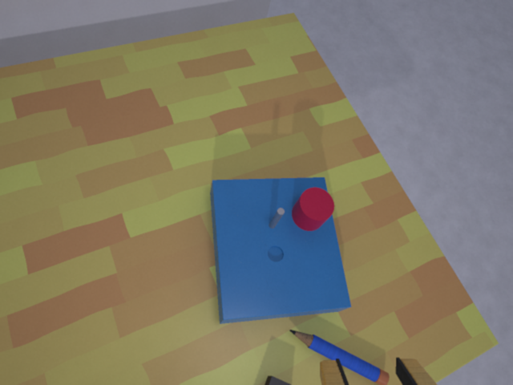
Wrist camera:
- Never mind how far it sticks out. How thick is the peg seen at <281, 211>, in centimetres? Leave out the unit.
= 0.9
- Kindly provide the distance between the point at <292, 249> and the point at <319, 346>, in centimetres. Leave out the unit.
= 12.3
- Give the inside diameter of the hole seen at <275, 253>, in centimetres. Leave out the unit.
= 2.1
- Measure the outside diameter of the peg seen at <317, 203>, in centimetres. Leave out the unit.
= 4.5
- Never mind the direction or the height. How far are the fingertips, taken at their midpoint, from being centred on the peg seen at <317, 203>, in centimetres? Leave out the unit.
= 20.7
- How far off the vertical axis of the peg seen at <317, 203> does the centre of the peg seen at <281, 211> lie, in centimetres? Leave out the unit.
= 5.3
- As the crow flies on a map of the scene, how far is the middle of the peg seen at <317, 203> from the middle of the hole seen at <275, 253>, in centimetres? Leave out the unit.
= 7.2
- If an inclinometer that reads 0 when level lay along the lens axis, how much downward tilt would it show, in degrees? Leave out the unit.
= 63
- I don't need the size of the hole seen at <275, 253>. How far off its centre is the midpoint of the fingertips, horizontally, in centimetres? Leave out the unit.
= 13.8
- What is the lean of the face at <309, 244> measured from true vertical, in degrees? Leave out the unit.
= 90
